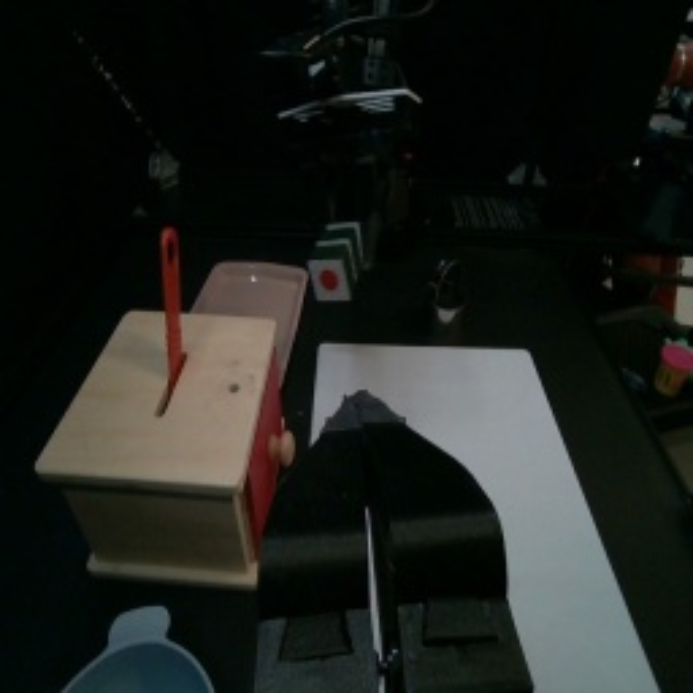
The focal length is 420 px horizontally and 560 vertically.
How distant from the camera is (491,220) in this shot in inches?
27.93

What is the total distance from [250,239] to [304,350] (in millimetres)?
242

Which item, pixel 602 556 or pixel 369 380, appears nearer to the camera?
pixel 602 556

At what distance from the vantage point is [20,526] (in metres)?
0.369

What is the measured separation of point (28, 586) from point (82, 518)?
0.283 ft

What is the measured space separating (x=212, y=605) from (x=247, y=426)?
0.387 feet

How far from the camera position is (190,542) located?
31.5 cm

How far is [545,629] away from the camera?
0.313m

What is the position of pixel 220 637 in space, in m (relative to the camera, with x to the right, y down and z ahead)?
(-0.096, 0.161, 0.313)

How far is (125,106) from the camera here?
699mm

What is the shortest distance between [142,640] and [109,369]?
15.8 cm

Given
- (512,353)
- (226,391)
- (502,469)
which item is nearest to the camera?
(226,391)

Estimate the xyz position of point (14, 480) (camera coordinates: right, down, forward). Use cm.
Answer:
(-32.1, 9.2, 39.9)

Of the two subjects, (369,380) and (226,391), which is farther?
(369,380)

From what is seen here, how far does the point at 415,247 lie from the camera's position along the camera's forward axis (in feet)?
2.166

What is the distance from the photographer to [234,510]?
0.289 m

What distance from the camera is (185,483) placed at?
274 mm

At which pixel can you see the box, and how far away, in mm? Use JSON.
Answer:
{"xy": [177, 420], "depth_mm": 303}
